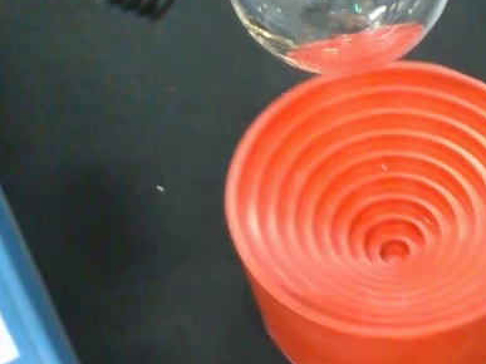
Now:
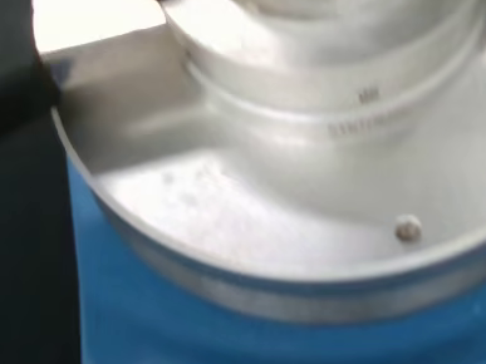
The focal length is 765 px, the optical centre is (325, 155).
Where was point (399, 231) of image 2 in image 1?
out of view
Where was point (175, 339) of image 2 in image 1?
out of view
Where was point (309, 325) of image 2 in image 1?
out of view
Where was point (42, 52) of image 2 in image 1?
out of view
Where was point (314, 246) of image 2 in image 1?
out of view
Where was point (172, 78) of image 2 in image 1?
out of view
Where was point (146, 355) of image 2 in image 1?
out of view
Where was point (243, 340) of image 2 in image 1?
out of view
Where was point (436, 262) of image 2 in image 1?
out of view
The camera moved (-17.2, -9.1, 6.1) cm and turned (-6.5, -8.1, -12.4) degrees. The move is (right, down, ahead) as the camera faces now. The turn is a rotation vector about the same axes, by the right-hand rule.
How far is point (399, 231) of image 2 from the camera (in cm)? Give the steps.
In image 1: out of view, so can't triangulate
Estimated depth: about 16.2 cm
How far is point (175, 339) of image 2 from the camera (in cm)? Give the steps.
In image 1: out of view, so can't triangulate
Estimated depth: about 18.7 cm
